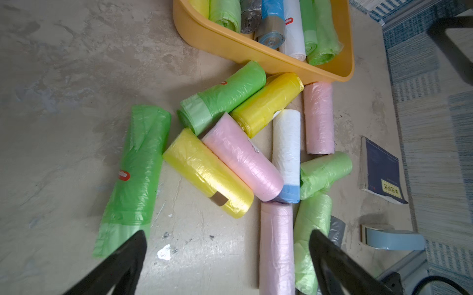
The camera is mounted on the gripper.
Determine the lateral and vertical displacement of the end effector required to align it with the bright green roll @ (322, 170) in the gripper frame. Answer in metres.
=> right: 0.162 metres, then down: 0.079 metres
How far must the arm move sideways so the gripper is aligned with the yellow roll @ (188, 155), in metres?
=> left: 0.046 metres
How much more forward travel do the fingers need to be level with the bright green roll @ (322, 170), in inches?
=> 6.7 inches
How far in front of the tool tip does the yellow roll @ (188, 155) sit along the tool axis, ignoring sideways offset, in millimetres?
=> 101 millimetres
